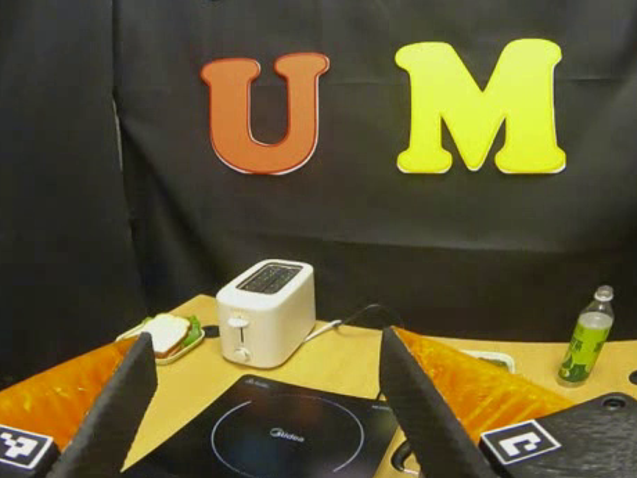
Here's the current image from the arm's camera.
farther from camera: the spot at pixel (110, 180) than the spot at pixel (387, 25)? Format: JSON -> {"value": true}
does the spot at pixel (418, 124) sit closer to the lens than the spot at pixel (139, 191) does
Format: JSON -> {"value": true}
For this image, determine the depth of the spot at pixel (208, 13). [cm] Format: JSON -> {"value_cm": 85.2}
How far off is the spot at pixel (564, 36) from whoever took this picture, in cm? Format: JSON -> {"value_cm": 65.9}
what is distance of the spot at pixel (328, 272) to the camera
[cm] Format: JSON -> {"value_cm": 98.4}
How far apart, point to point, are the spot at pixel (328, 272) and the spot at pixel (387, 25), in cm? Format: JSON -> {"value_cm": 60.1}
